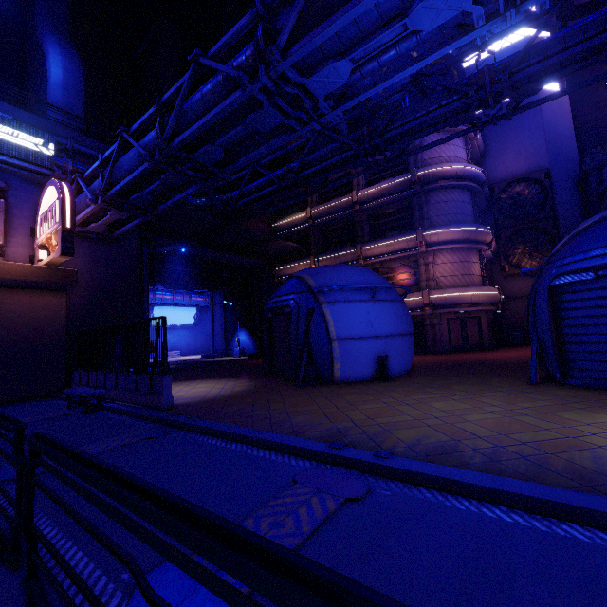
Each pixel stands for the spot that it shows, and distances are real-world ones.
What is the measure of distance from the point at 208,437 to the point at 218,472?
6.29 ft

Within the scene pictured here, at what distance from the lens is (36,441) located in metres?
2.31

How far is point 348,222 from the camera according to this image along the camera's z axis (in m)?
27.7

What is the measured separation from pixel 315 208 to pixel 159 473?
26.8 m

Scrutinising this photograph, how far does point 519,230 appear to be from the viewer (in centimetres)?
2600

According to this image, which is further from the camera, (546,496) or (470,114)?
(470,114)

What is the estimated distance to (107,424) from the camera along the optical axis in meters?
8.18

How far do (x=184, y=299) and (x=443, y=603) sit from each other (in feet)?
141

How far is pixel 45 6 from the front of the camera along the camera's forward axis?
2197cm

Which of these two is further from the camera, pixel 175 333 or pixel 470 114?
pixel 175 333

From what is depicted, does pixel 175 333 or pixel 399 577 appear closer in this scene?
pixel 399 577

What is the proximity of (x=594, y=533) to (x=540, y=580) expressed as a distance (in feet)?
3.39

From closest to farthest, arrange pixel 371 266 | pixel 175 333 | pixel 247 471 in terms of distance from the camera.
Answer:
pixel 247 471
pixel 371 266
pixel 175 333

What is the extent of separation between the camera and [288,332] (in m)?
13.7

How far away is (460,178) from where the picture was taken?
2272cm

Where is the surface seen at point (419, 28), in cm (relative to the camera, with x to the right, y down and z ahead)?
(255, -604, 667)

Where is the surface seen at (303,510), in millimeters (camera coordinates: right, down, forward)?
(-6, 2425, 3551)

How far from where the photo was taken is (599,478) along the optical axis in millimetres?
3705

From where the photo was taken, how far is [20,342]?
1291 cm

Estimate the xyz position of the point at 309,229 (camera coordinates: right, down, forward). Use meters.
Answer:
(0.61, -7.24, 29.89)

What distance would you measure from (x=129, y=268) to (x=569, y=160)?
119ft

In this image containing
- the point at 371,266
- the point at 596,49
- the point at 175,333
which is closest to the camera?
the point at 596,49

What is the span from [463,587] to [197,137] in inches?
485
